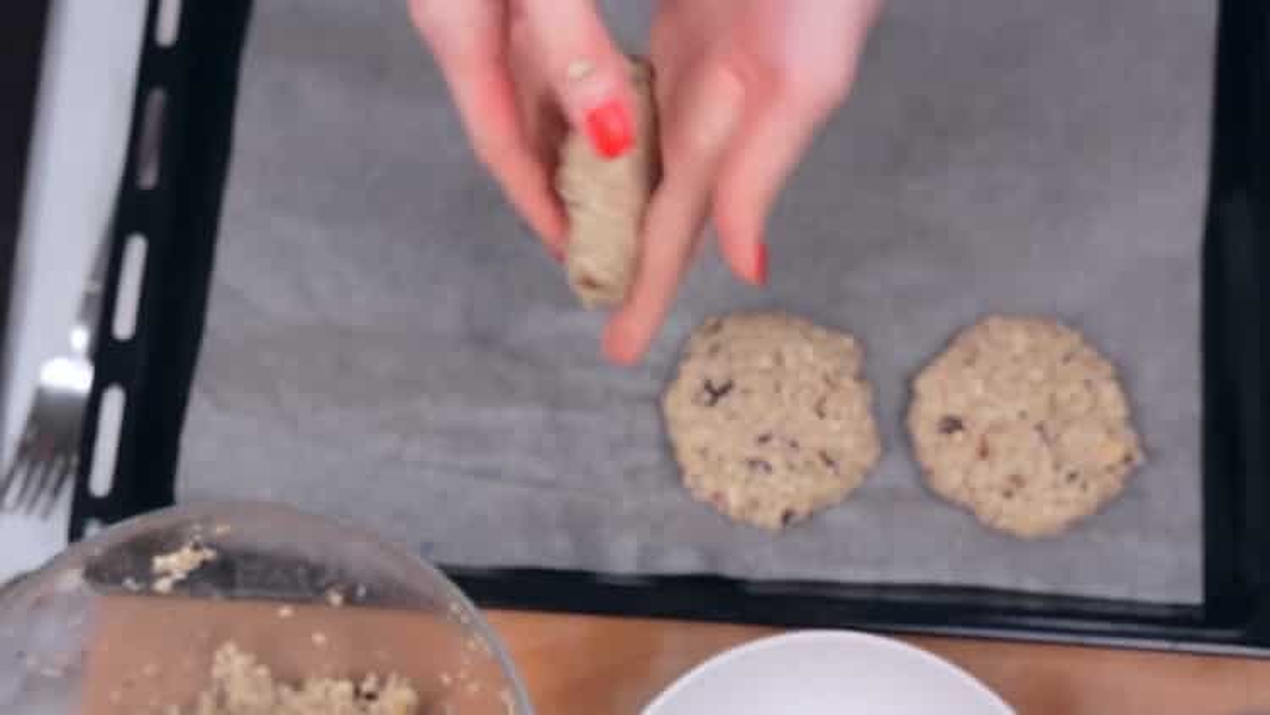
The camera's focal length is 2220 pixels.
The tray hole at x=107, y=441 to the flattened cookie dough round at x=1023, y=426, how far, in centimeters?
Roughly 30.3 centimeters in a straight line.
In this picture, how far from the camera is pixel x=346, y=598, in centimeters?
Pixel x=346, y=598 sits about 67.5 centimeters away.
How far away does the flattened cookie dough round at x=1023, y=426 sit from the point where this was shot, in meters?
It's about 0.731 meters away.
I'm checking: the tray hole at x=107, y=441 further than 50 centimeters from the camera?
yep
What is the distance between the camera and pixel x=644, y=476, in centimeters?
About 73.3 centimeters from the camera.
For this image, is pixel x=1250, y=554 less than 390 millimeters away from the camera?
nope
